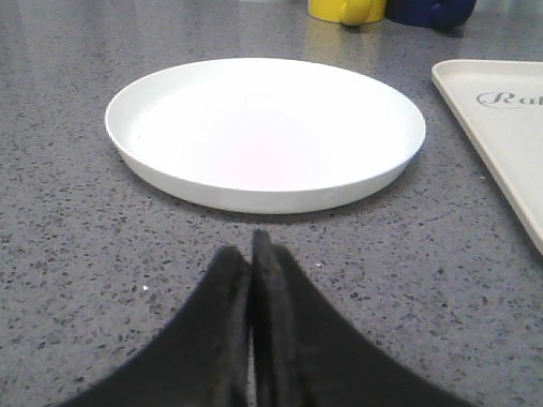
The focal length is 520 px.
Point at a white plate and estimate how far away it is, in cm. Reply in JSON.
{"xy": [254, 135], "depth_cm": 32.4}
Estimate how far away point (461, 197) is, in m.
0.27
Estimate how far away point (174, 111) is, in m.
0.35
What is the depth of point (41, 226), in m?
0.24
